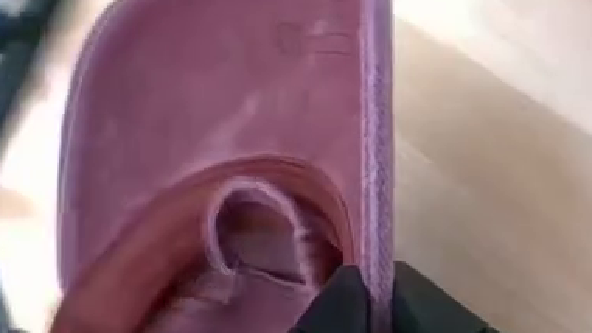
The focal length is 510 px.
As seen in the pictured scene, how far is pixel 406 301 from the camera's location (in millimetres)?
81

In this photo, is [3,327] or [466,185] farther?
[3,327]

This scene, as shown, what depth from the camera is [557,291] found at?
188 mm

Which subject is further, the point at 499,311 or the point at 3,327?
the point at 3,327

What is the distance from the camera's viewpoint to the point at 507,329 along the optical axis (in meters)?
0.198

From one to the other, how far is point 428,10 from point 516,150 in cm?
8.7

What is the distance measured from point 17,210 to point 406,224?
1.448 feet

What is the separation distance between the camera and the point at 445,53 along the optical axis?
24.1 centimetres

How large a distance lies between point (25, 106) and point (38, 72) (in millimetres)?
40

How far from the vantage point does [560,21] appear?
20.8 cm

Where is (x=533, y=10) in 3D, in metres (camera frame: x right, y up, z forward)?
(0.104, 0.068, 0.217)

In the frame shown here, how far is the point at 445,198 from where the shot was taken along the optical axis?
22.7cm

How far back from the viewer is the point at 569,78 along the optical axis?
202 mm

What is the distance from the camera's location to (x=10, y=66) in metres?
0.554

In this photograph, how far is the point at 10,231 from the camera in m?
0.527

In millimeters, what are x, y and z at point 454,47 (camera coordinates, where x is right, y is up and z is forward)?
(76, 57, 238)

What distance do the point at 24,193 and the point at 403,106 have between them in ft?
1.401

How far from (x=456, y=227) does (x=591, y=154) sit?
62 millimetres

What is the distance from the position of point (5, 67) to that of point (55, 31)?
7.4 centimetres

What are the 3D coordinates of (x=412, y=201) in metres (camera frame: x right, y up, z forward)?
(0.056, -0.017, 0.237)
